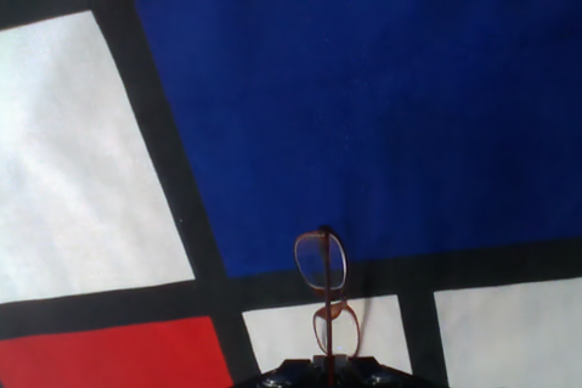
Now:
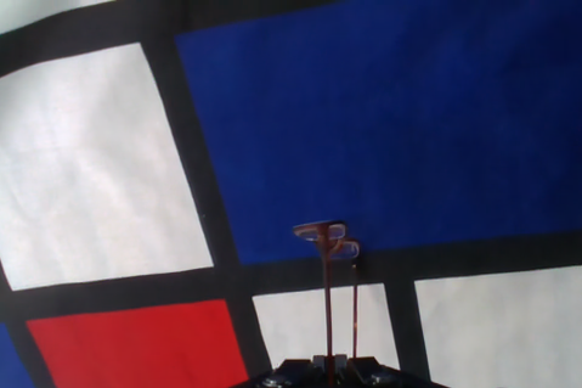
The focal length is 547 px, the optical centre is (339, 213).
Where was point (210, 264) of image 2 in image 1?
[191, 277]
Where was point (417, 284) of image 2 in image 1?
[437, 295]
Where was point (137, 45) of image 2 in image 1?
[89, 14]
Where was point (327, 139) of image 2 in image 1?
[329, 127]
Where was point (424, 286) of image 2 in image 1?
[445, 298]
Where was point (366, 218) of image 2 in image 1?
[376, 220]
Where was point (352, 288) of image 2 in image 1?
[360, 302]
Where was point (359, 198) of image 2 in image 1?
[367, 198]
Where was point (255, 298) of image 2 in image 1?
[246, 314]
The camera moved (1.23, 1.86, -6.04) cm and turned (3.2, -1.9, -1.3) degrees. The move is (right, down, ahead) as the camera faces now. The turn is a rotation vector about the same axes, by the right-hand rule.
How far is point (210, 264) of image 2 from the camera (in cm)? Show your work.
In image 1: (191, 277)
Lens distortion: small
Without the rotation = (191, 277) rotated by (-3.2, 1.9, 1.3) degrees = (207, 304)
Disparity in y = 304 - 264 = 40 px
Pixels from centre = 304 - 213 = 91 px
Depth = (focal length * move down - pixels from centre * move ahead) / disparity = (547 * 1.86 - 91 * (-6.04)) / 40 = (1017.42 - (-549.64)) / 40 = 1567.06 / 40 = 39.2 cm
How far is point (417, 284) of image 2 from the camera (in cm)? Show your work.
In image 1: (437, 295)
Lens distortion: small
Without the rotation = (437, 295) rotated by (-3.2, 1.9, 1.3) degrees = (455, 330)
Disparity in y = 330 - 284 = 46 px
Pixels from centre = 330 - 213 = 117 px
Depth = (focal length * move down - pixels from centre * move ahead) / disparity = (547 * 1.86 - 117 * (-6.04)) / 46 = (1017.42 - (-706.68)) / 46 = 1724.1 / 46 = 37.5 cm
